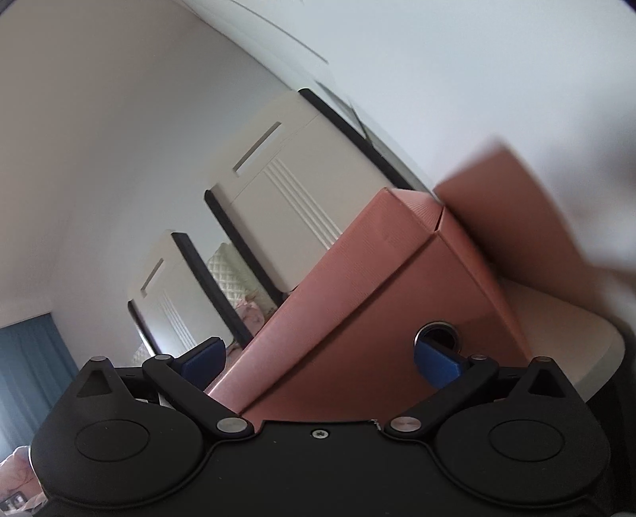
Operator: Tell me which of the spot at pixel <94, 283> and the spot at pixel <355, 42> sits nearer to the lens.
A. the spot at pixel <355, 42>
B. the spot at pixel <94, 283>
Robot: A.
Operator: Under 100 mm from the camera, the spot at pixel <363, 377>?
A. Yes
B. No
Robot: B.
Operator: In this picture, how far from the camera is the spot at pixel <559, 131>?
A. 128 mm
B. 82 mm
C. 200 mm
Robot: B.
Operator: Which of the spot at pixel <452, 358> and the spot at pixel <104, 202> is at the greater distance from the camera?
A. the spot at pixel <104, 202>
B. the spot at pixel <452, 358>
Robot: A.
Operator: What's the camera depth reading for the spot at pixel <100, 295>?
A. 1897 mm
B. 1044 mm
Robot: A.
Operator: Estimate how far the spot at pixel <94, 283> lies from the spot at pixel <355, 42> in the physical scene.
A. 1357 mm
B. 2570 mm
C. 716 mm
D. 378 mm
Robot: B.
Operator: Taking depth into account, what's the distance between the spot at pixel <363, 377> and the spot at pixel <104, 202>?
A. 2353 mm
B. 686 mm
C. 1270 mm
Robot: A.
